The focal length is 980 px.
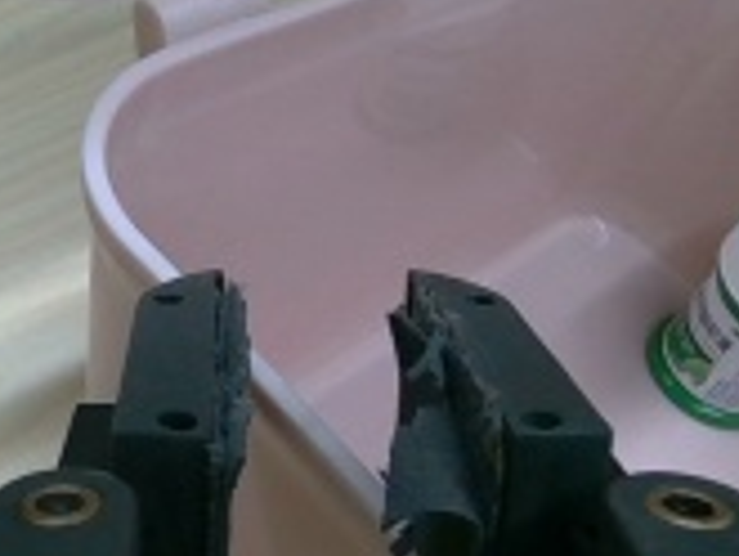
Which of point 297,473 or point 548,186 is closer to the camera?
point 297,473

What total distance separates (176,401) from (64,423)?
0.17m

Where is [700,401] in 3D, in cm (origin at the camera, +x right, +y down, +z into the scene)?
(9.1, 3.5, 28.5)

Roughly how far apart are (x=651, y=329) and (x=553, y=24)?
11.9cm

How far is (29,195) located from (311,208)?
0.12 metres

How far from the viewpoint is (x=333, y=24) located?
16.1 cm

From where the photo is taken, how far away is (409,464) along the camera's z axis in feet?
0.28

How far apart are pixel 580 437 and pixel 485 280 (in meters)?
0.23

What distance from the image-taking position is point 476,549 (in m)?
0.08

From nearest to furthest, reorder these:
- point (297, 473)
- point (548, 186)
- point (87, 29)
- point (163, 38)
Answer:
point (297, 473) → point (163, 38) → point (548, 186) → point (87, 29)

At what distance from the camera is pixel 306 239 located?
209mm

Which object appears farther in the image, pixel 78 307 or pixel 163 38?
pixel 78 307

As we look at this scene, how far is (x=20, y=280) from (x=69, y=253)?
0.055 ft

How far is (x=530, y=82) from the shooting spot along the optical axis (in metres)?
0.24

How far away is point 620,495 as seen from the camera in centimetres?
7.5

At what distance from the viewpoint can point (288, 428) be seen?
0.09m

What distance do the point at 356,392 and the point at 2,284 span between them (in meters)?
0.10

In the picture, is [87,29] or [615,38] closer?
[615,38]

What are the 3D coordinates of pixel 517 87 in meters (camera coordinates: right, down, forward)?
(0.033, -0.044, 0.232)

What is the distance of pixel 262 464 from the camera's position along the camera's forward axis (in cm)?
9.8

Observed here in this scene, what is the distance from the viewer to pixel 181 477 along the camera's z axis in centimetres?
7.3

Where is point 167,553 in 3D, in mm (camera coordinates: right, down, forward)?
(-16, 21, 73)

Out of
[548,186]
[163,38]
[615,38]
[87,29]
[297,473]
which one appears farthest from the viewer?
[87,29]
